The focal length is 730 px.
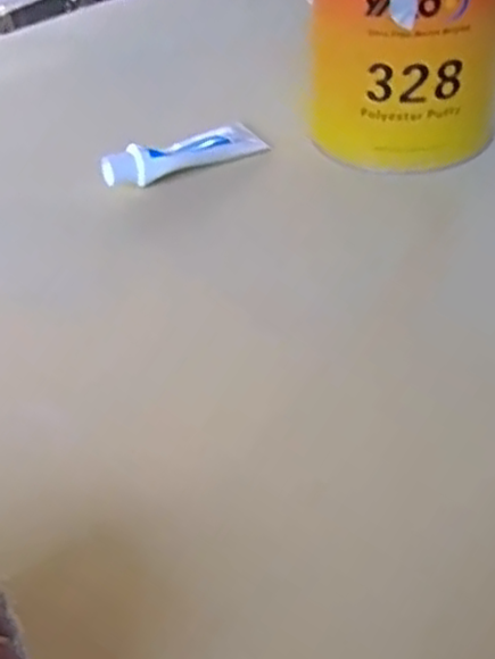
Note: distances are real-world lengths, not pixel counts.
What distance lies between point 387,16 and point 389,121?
77 mm

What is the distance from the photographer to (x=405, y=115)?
1.947 ft

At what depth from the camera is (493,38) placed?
1.881ft

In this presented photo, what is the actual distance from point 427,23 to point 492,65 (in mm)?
72

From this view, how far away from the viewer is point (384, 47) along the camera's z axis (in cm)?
56.8

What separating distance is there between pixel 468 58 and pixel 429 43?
35 millimetres

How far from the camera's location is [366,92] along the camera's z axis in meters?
0.59

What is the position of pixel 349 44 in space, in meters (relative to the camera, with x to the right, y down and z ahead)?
(0.077, -0.214, 0.577)

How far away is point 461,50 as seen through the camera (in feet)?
1.86

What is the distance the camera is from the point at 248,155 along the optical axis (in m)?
0.65

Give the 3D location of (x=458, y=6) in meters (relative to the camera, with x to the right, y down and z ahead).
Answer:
(0.147, -0.226, 0.544)

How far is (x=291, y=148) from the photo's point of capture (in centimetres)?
65.0

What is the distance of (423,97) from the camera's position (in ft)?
1.92

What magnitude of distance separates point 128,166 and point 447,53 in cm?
26.1

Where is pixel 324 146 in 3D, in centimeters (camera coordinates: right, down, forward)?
(6.6, -15.6, 64.7)

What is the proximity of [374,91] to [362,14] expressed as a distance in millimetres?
56

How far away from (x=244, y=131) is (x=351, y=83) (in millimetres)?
119

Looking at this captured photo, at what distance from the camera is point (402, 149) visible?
2.002 feet
